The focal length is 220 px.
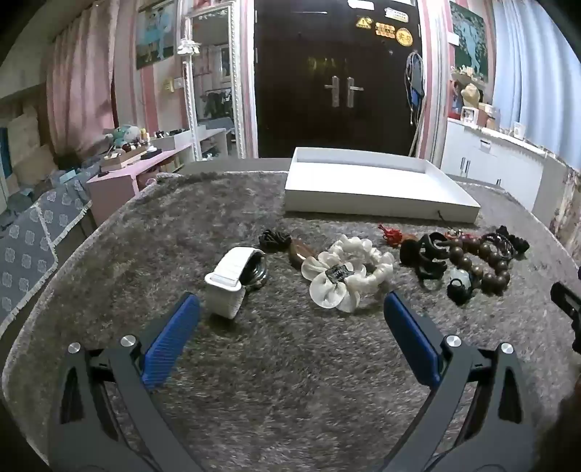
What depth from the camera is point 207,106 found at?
1708 millimetres

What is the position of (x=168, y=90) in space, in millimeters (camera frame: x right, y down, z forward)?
(-960, -1113, 1317)

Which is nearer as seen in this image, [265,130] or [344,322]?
[344,322]

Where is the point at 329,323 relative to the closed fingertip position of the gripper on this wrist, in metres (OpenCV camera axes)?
(0.032, 0.040, 0.039)

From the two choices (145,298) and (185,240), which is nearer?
(145,298)

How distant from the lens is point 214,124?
6.534 ft

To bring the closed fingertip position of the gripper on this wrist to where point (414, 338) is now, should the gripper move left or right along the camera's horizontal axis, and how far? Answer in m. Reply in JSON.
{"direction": "right", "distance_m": 0.050}

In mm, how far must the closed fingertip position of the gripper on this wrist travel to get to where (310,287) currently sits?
62

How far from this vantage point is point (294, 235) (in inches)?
10.75

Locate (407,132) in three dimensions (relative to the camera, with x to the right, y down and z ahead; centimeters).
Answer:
(104.8, -88.9, 166.8)

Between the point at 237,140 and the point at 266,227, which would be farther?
the point at 237,140

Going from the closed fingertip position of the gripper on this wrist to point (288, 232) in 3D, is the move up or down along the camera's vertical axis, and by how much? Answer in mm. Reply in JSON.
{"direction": "up", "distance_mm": 33}

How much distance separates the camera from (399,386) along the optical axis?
0.384ft

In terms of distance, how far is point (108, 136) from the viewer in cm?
146.9

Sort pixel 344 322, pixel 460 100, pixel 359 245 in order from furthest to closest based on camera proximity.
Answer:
1. pixel 460 100
2. pixel 359 245
3. pixel 344 322

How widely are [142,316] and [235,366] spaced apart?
0.103 m

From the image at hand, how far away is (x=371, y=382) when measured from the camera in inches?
4.84

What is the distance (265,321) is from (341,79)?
1923 mm

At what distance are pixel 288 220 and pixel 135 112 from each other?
79.82 inches

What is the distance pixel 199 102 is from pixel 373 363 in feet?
6.888

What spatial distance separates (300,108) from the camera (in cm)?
167.2

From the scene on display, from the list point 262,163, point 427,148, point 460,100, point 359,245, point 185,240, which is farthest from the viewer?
point 427,148

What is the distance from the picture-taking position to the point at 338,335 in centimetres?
15.9

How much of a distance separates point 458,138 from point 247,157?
64.52 inches

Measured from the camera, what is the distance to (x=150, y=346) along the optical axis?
6.0cm

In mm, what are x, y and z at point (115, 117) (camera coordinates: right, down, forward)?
(-1634, -1065, 1410)

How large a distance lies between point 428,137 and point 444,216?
1715 mm
